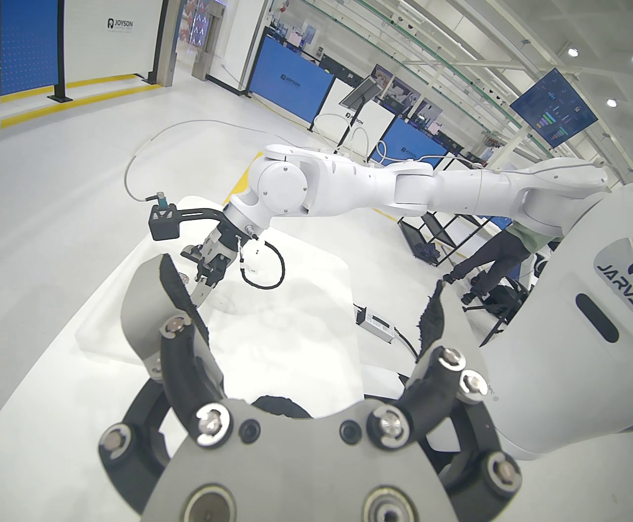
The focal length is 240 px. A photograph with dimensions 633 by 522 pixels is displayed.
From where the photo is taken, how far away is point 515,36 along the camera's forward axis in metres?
3.145

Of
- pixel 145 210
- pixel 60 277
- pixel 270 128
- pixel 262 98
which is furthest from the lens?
pixel 262 98

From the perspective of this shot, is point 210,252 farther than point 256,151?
No

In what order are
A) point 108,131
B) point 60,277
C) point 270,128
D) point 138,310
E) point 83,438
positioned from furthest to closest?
point 270,128 → point 108,131 → point 60,277 → point 83,438 → point 138,310

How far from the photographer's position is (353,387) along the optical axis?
0.540 meters

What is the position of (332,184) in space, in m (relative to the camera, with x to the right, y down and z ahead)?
(0.049, -0.137, 0.398)

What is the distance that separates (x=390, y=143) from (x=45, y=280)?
5221 millimetres

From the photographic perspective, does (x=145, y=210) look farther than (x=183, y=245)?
Yes

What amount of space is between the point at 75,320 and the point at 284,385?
391 millimetres

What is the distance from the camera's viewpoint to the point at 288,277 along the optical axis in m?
0.691

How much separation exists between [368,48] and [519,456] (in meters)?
6.288

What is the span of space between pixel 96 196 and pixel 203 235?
4.051ft

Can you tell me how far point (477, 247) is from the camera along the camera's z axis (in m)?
3.657

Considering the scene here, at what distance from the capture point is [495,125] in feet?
16.046

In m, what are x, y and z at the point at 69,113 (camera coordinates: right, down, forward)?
(-1.898, -1.236, 1.741)

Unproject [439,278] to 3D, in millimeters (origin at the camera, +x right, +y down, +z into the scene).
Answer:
(1589, 142, 2714)

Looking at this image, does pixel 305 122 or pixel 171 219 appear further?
pixel 305 122

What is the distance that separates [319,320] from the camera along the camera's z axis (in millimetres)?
636

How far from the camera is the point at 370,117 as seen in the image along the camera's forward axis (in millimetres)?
4247

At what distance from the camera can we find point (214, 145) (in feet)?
8.158

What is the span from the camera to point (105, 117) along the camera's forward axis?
6.341 feet

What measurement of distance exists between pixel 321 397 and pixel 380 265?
6.574 feet

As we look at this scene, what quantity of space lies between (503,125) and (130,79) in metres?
6.704
